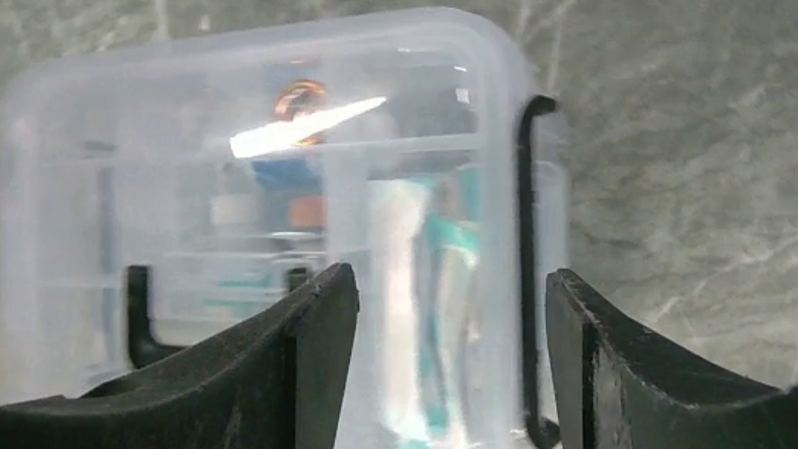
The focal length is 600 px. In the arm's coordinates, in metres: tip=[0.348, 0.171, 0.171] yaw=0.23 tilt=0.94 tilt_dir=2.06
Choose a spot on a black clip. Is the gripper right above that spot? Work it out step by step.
Black clip: at (544, 431)
Spot straight below the gripper: (499, 264)
Error right in the picture ≈ 0.013 m
Error up in the picture ≈ -0.048 m
Picture right, in the arm's axes = (cos(yaw), sin(yaw)) = (cos(0.23), sin(0.23)) = (0.974, 0.228)
Picture up, in the arm's axes = (-sin(yaw), cos(yaw)) = (-0.228, 0.974)
Move = error right × picture right + error up × picture up = 0.013 × (0.974, 0.228) + (-0.048) × (-0.228, 0.974) = (0.024, -0.044) m
Target = tip + move = (0.348, 0.171) + (0.024, -0.044) = (0.372, 0.127) m
Distance to move = √(0.024² + (-0.044)²) = 0.050 m
Lined up (within 0.02 m)? 0.050 ≥ 0.02, so no
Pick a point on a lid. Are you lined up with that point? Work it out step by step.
Lid: at (236, 164)
Spot straight below the gripper: (499, 264)
Error right in the picture ≈ -0.101 m
Error up in the picture ≈ 0.033 m
Picture right, in the arm's axes = (cos(yaw), sin(yaw)) = (cos(0.23), sin(0.23)) = (0.974, 0.228)
Picture up, in the arm's axes = (-sin(yaw), cos(yaw)) = (-0.228, 0.974)
Move = error right × picture right + error up × picture up = -0.101 × (0.974, 0.228) + 0.033 × (-0.228, 0.974) = (-0.106, 0.009) m
Target = tip + move = (0.348, 0.171) + (-0.106, 0.009) = (0.242, 0.180) m
Distance to move = √((-0.106)² + 0.009²) = 0.106 m
Lined up (within 0.02 m)? 0.106 ≥ 0.02, so no
